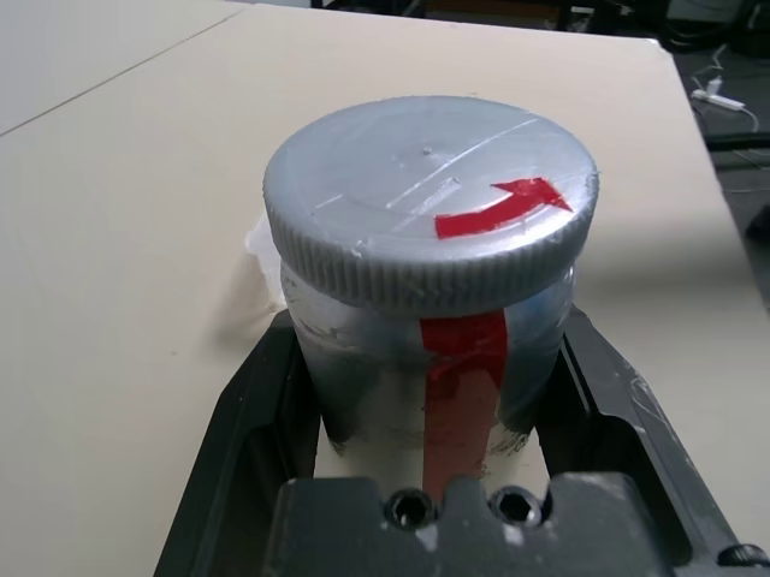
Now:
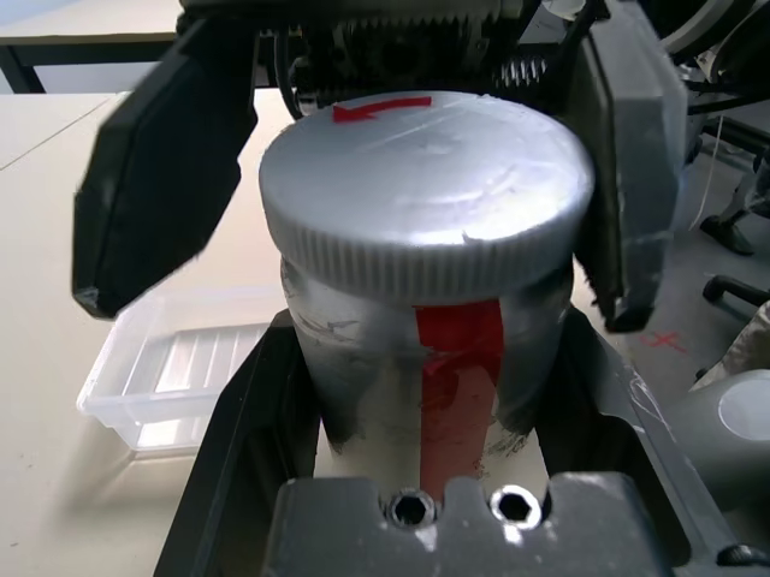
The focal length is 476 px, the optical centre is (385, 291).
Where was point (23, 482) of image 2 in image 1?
[167, 309]
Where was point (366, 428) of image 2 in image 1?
on the gripper
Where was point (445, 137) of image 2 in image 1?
moved
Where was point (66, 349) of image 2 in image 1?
[202, 215]
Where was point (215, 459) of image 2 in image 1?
on the gripper
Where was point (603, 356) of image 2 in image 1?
on the gripper
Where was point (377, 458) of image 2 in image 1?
on the gripper
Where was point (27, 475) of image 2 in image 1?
[170, 305]
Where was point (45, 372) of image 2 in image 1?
[184, 230]
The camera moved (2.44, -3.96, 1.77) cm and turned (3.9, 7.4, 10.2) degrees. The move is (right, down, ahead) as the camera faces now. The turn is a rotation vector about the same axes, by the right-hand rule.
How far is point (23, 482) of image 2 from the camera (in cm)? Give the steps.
In image 1: (167, 309)
Lens distortion: small
Without the rotation = (167, 309) rotated by (-3.9, -7.4, -10.2) degrees = (96, 391)
Shift in y = 391 - 482 = -91 px
Pixels from centre = 391 - 291 = 100 px
Depth = (focal length * move down - pixels from centre * move ahead) / shift = (476 * (-3.96) - 100 * 1.77) / (-91) = (-1884.96 - 177) / (-91) = -2061.96 / (-91) = 22.7 cm
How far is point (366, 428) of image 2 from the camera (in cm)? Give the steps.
In image 1: it moves with the camera, so can't triangulate
Depth ~ 9.8 cm
